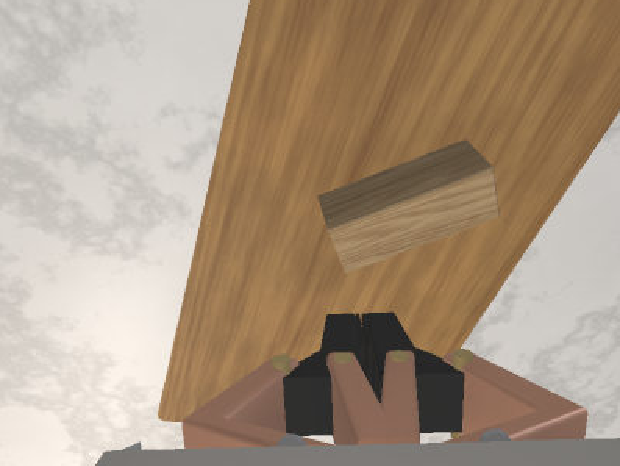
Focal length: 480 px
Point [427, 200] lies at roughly 275 millimeters from the camera.
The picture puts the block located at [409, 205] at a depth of 276 millimeters.
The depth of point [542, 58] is 280 millimeters.
